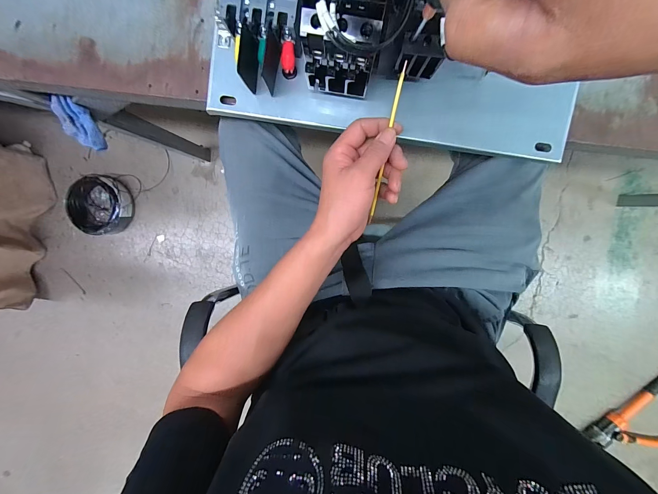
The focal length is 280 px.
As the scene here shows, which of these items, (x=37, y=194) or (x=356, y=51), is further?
(x=37, y=194)

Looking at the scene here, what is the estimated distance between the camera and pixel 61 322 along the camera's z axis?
41.31 inches

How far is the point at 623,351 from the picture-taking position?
984 millimetres

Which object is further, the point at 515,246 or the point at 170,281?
the point at 170,281

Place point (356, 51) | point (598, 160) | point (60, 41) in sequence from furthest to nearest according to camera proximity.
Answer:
point (598, 160) > point (60, 41) > point (356, 51)

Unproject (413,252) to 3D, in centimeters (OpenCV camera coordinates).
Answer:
(13.0, 0.9, 43.5)

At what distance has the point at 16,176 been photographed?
88.4 cm

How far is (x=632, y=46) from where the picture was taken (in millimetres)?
88

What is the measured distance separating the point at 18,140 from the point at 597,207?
1.951 metres

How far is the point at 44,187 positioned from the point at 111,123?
2.224ft

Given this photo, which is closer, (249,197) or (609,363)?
(249,197)

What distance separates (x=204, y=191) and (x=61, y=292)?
0.636 metres

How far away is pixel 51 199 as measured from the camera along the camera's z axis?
3.168ft

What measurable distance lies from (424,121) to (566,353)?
45.16 inches

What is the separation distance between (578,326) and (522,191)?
848 mm

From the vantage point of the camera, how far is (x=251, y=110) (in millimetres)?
339

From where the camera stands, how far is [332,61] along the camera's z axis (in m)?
0.265

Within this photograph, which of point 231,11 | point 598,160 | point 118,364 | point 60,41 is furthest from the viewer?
point 118,364

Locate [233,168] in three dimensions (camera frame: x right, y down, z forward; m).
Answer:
(-0.168, -0.138, 0.496)

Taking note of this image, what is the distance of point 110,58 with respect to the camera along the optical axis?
1.131 feet

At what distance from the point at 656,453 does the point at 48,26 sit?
2.110 meters

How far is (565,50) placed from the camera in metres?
0.096

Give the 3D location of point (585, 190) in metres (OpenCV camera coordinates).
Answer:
(0.846, -0.185, 0.933)
